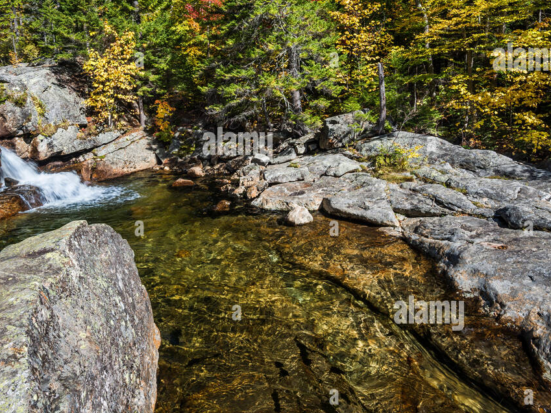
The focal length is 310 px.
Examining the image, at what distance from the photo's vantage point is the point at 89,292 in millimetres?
3806

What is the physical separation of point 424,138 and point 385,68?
23.8 ft

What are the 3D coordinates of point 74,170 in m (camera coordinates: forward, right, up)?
(17.65, -12.53, 2.20)

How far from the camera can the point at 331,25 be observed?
611 inches

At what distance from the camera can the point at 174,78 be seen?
21654 millimetres

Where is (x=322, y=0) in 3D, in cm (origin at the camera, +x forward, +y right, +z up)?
(1500, 230, 1036)

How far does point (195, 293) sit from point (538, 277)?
6.88 meters

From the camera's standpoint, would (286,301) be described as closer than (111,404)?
No

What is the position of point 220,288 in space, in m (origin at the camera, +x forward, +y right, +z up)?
(7.48, -1.36, -1.92)

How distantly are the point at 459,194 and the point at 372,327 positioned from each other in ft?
20.6

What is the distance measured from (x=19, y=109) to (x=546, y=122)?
2845cm

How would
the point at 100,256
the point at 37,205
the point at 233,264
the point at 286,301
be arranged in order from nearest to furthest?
the point at 100,256
the point at 286,301
the point at 233,264
the point at 37,205

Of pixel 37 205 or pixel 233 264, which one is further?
pixel 37 205

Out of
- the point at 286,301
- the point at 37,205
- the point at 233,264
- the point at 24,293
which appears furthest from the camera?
the point at 37,205

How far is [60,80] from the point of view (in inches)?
782

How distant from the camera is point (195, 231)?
10.6 m

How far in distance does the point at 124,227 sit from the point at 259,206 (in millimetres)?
5193

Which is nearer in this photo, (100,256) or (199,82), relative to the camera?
(100,256)

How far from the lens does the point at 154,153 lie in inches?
828

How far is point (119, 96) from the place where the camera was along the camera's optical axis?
2109cm

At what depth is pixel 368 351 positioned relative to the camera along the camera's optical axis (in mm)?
5965

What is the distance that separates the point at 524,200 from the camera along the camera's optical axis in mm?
10264

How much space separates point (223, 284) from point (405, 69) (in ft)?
59.0
